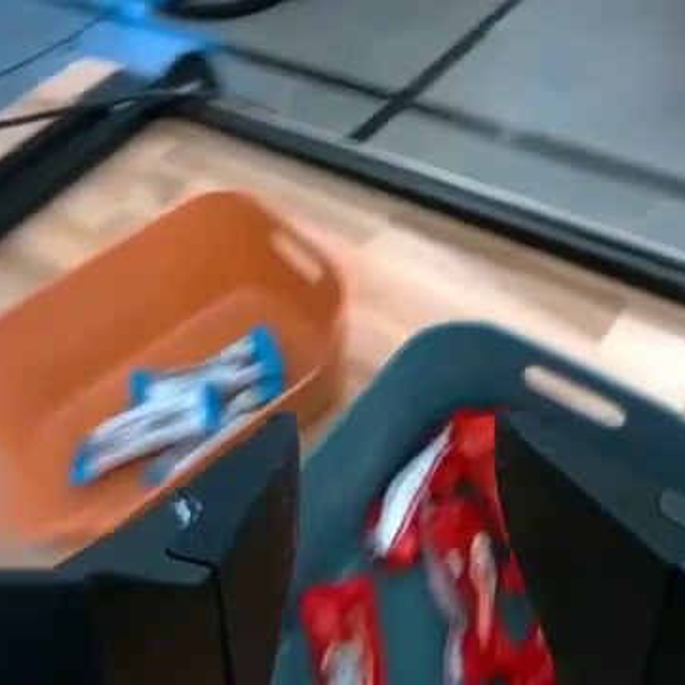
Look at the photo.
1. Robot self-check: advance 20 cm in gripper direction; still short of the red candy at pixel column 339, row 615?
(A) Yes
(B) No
(B)
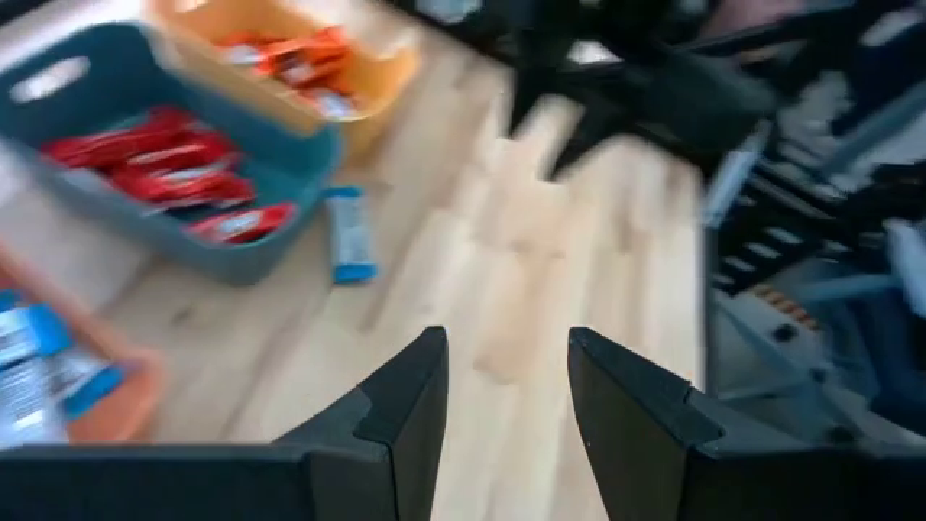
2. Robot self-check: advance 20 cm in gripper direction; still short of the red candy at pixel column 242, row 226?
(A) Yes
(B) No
(A)
